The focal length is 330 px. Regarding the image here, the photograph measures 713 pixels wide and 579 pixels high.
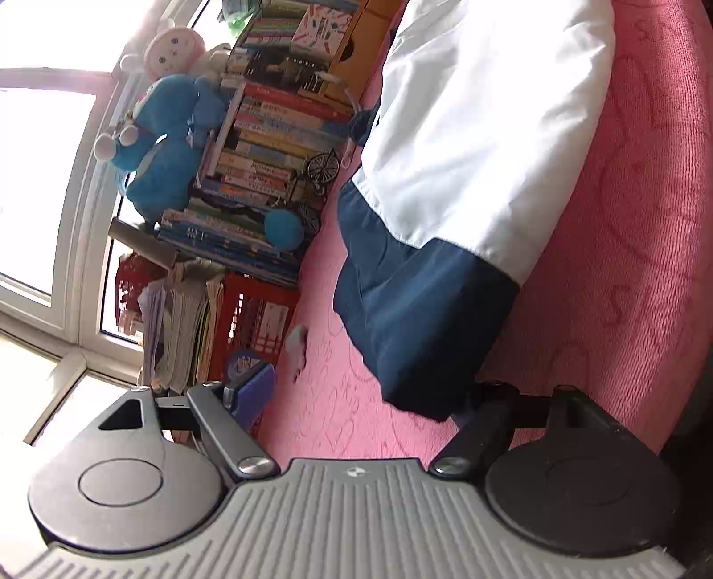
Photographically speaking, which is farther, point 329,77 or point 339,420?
point 329,77

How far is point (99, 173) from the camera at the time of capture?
1.958 ft

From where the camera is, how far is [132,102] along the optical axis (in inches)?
22.60

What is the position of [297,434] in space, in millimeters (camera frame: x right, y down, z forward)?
(-72, 181, 385)

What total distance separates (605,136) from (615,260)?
0.183ft

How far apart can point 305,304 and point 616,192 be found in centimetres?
47.1

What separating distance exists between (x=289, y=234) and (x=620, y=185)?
20.45 inches

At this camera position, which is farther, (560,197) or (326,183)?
(326,183)

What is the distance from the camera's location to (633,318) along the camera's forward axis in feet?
0.268

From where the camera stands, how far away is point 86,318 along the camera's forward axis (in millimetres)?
685

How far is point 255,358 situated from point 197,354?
0.379 feet

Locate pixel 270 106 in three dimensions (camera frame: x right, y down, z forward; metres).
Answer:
(-0.165, -0.354, 0.563)

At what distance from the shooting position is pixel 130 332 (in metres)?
0.515

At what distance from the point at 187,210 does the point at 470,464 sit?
2.009 ft

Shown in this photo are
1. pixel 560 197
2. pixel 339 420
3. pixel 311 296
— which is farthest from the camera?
pixel 311 296

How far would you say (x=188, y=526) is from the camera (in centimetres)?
4.1

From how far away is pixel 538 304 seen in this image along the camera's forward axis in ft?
0.408

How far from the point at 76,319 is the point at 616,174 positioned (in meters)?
1.043

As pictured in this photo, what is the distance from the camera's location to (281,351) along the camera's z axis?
0.595 m

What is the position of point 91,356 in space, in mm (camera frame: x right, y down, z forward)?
(-731, 185, 694)

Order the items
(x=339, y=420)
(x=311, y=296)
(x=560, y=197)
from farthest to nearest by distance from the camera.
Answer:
(x=311, y=296) > (x=339, y=420) > (x=560, y=197)

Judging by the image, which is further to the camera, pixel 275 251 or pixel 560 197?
pixel 275 251

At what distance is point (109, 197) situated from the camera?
0.630 m
